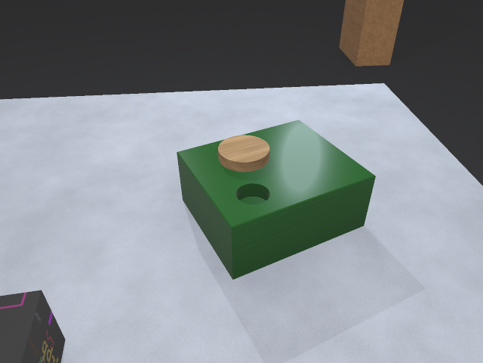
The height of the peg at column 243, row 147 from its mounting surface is 7 mm.
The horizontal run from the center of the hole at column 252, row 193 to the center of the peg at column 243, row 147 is 38 mm.
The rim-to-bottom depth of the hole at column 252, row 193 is 10 mm.
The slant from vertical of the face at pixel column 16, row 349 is 90°.
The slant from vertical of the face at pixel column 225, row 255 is 0°.
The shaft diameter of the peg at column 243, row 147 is 32 mm.
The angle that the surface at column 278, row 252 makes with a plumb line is 0°.
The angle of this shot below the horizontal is 36°.
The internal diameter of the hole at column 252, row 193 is 19 mm.
